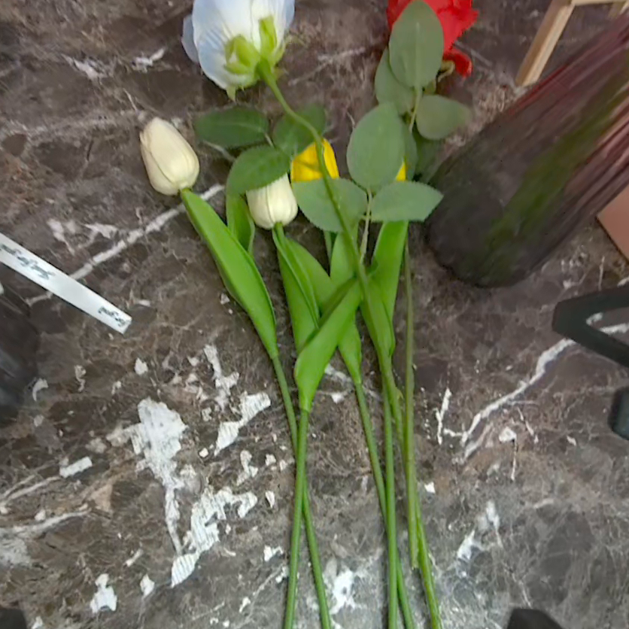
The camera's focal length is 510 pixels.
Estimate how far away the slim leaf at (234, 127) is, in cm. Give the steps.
True size ≈ 5.5 cm
Edge pixels: (194, 127), (268, 127)
Size in pixels = 268 - 194 = 74 px
Depth = focal length × true size / size in pixels = 510 × 5.5 / 74 = 37.9 cm
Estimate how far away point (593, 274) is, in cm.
42.0
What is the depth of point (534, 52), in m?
0.437
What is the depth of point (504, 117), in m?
0.314
